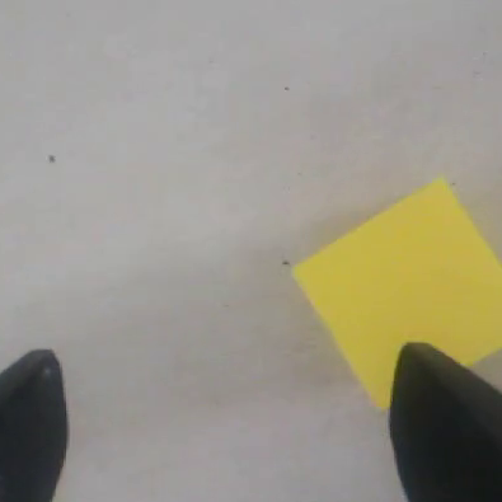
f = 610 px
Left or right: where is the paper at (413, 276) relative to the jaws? right
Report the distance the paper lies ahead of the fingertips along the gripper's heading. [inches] 3.9
